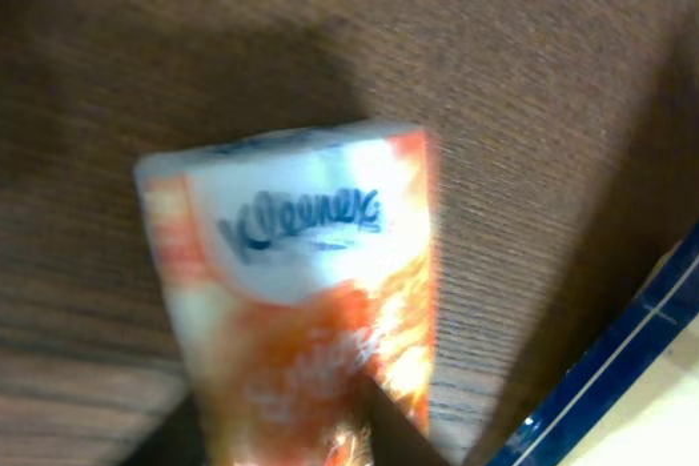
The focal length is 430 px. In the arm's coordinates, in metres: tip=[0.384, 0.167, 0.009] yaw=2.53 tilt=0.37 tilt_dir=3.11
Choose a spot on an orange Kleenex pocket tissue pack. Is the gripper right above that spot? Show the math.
Orange Kleenex pocket tissue pack: at (298, 306)
Going straight down, the gripper lands at: (285, 396)
Offset right in the image: about -0.002 m
Offset up in the image: about 0.027 m
Image right, in the arm's axes = (cos(yaw), sin(yaw)) = (cos(2.53), sin(2.53)) = (-0.819, 0.574)
Image up, in the arm's axes = (-sin(yaw), cos(yaw)) = (-0.574, -0.819)
Move = offset right * image right + offset up * image up = -0.002 * (-0.819, 0.574) + 0.027 * (-0.574, -0.819) = (-0.014, -0.023) m
Goal = tip + move = (0.384, 0.167) + (-0.014, -0.023) = (0.370, 0.144) m
Distance to move = sqrt((-0.014)^2 + (-0.023)^2) = 0.027 m
Lined up (within 0.02 m)? 0.027 >= 0.02, so no
